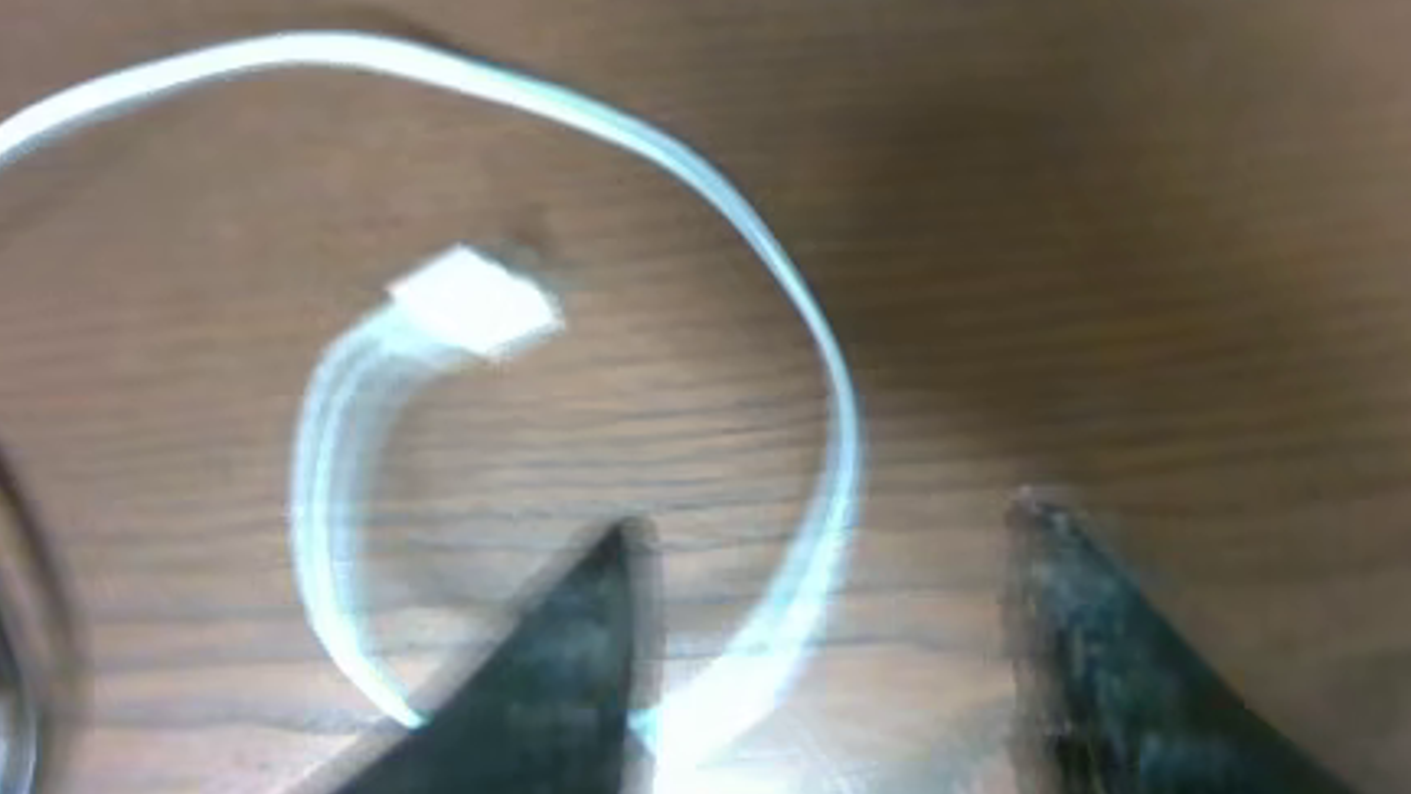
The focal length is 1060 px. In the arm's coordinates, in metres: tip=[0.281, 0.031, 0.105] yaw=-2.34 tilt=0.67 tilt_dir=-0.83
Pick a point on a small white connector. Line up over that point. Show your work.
Small white connector: at (468, 298)
Going straight down, the gripper lands at: (790, 565)
Offset right in the image ≈ -0.066 m
Offset up in the image ≈ 0.052 m
Image right, in the arm's axes = (cos(yaw), sin(yaw)) = (cos(-2.34), sin(-2.34)) = (-0.696, -0.718)
Image up, in the arm's axes = (-sin(yaw), cos(yaw)) = (0.718, -0.696)
Move = offset right × image right + offset up × image up = -0.066 × (-0.696, -0.718) + 0.052 × (0.718, -0.696) = (0.083, 0.011) m
New position = tip + move = (0.281, 0.031) + (0.083, 0.011) = (0.364, 0.042) m
Length of the move = √(0.083² + 0.011²) = 0.084 m
Lined up already (within 0.02 m)? 0.084 ≥ 0.02, so no
